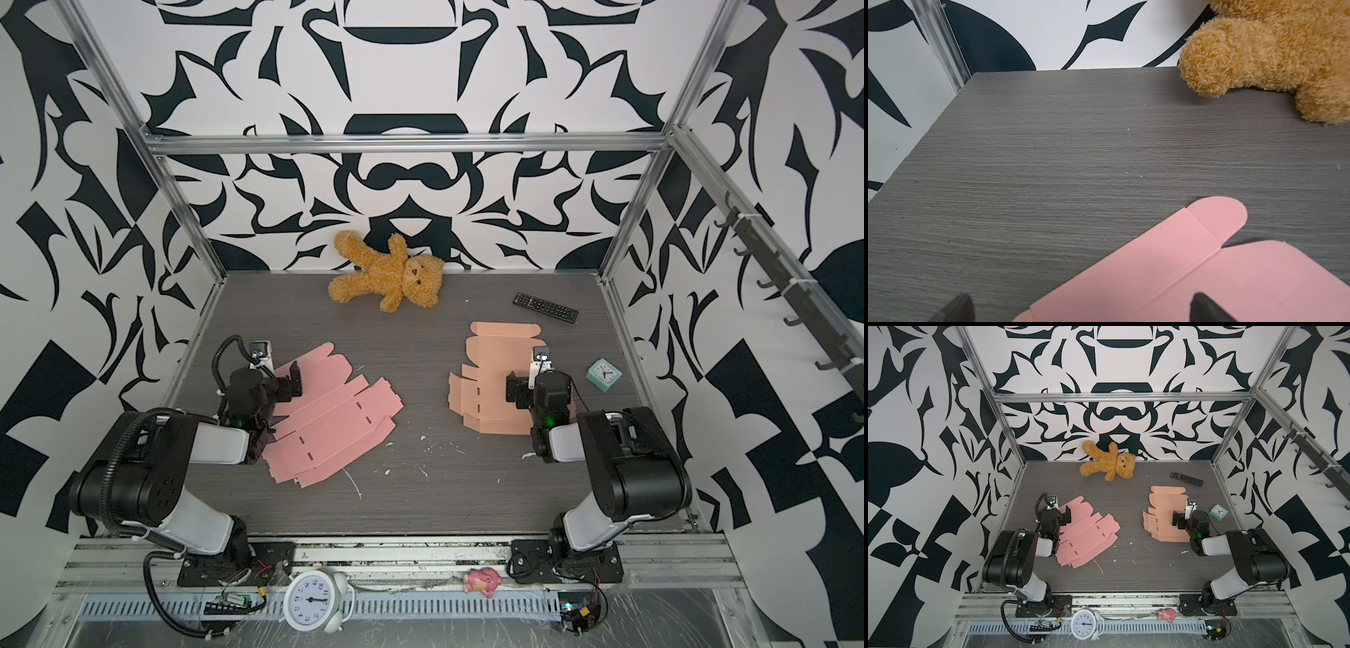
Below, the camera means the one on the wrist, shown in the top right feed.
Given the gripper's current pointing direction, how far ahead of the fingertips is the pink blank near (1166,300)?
I'd say 4.2cm.
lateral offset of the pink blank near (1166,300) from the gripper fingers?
Probably 6.3cm right.
